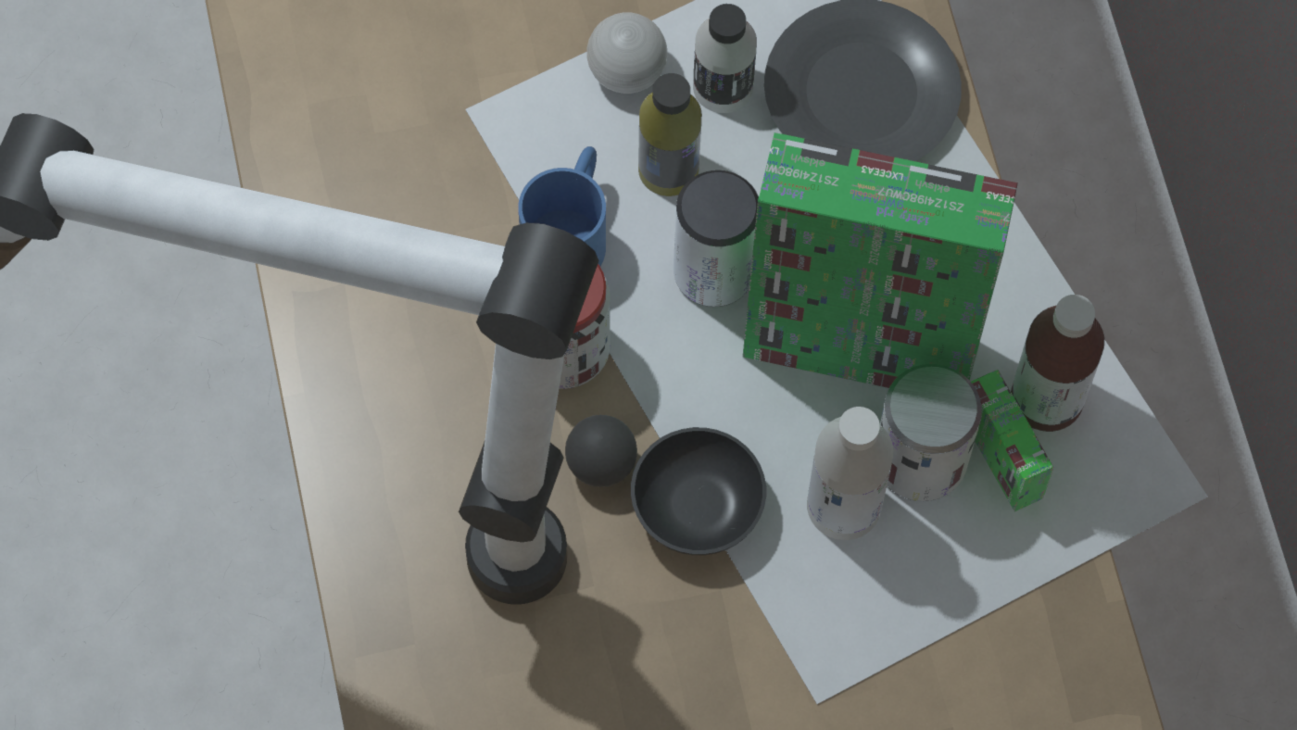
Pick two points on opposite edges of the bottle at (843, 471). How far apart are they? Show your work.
Actual span ≈ 5.7 cm
Edges: (812, 465), (887, 480)
Span in the image = √((887 − 812)² + (480 − 465)²) = 76 px
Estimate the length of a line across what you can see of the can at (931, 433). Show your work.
Actual span ≈ 7.1 cm
Edges: (881, 421), (973, 444)
Span in the image = √((973 − 881)² + (444 − 421)²) = 95 px
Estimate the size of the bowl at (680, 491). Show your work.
Actual span ≈ 10.5 cm
Edges: (631, 491), (765, 491)
Span in the image = 765 − 631 = 134 px
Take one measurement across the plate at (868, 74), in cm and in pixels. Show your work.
Actual span ≈ 16.1 cm
Edges: (770, 54), (960, 94)
Span in the image = √((960 − 770)² + (94 − 54)²) = 194 px
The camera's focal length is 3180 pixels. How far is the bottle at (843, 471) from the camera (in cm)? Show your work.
Distance = focal length × actual span / span in the image = 3180 × 5.7 / 76 = 238.5 cm
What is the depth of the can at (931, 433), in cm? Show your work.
Distance = focal length × actual span / span in the image = 3180 × 7.1 / 95 = 237.7 cm
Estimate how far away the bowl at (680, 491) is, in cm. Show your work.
Distance = focal length × actual span / span in the image = 3180 × 10.5 / 134 = 249.2 cm
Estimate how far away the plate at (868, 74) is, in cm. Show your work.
Distance = focal length × actual span / span in the image = 3180 × 16.1 / 194 = 263.9 cm
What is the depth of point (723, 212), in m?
2.471
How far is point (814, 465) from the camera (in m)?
2.415
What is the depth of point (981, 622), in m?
2.472
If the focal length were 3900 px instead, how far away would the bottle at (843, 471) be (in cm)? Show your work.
Distance = focal length × actual span / span in the image = 3900 × 5.7 / 76 = 292.5 cm
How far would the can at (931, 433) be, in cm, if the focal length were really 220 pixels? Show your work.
Distance = focal length × actual span / span in the image = 220 × 7.1 / 95 = 16.4 cm
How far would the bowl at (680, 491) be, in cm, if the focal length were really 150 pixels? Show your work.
Distance = focal length × actual span / span in the image = 150 × 10.5 / 134 = 11.8 cm
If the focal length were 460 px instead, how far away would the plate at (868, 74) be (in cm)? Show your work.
Distance = focal length × actual span / span in the image = 460 × 16.1 / 194 = 38.2 cm
